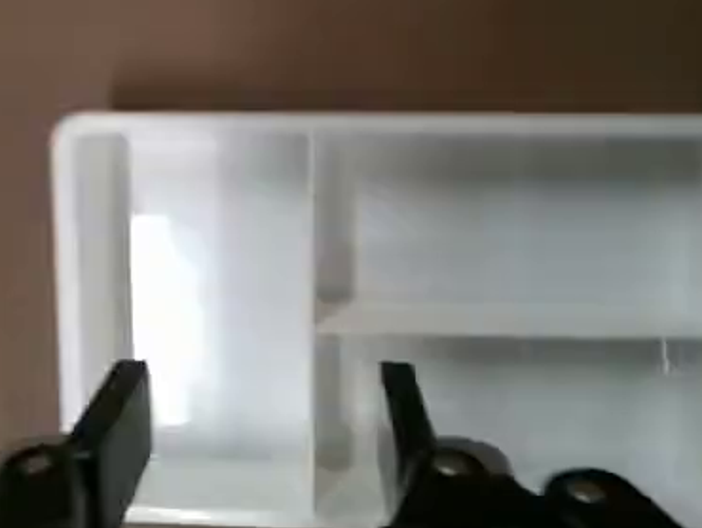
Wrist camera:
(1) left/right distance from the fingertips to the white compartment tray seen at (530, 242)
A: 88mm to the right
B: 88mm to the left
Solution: A
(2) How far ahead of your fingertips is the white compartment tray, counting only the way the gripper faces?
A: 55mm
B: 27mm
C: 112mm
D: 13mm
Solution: C
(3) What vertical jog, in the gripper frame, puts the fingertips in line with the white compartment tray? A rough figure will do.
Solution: 6mm up
